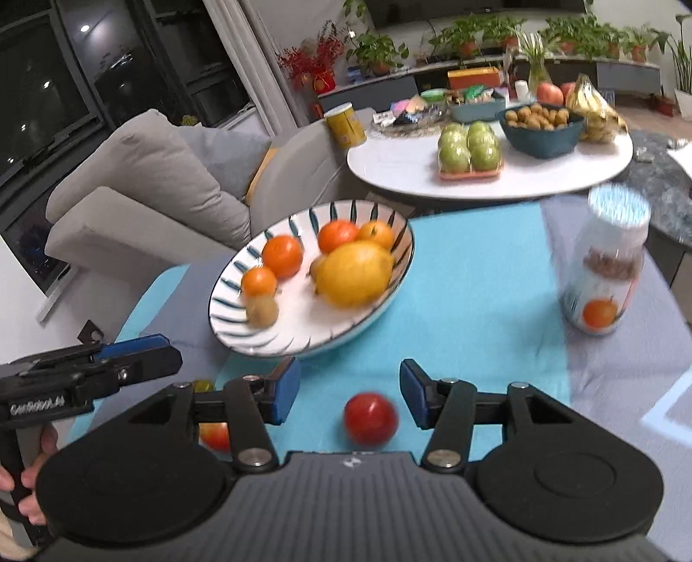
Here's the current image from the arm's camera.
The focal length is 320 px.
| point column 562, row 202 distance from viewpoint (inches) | 10.1 |
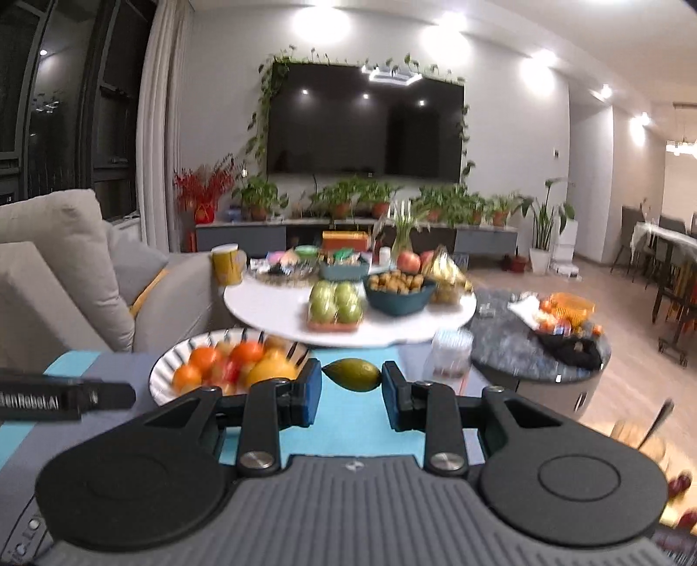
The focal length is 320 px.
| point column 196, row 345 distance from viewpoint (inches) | 14.5 |
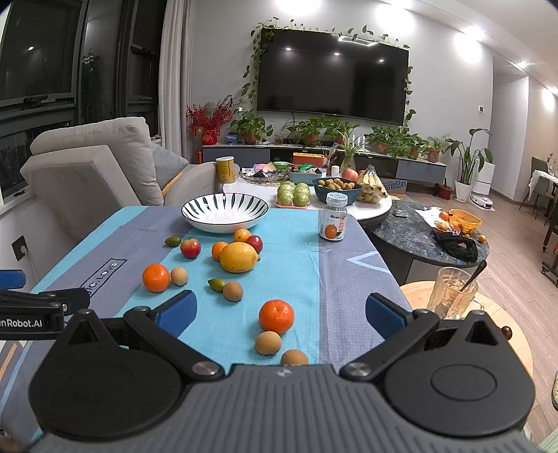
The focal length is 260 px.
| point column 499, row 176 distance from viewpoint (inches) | 117.4 |
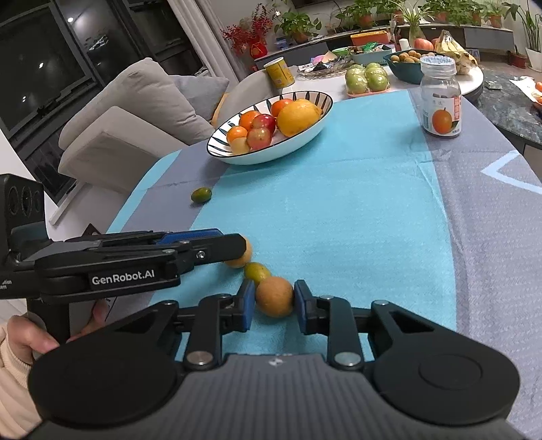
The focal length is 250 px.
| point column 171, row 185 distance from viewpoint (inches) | 14.9 |
